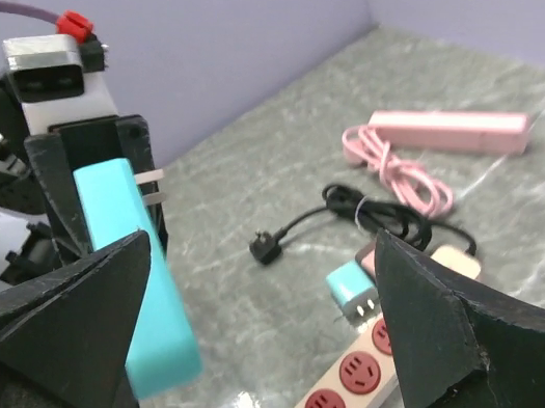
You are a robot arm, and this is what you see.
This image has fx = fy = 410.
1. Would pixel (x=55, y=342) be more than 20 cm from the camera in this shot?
nope
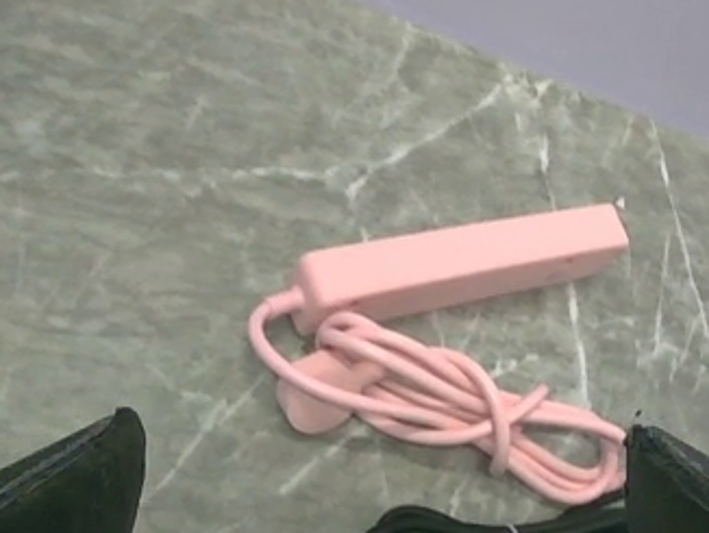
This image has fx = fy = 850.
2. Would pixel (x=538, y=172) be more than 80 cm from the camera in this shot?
nope
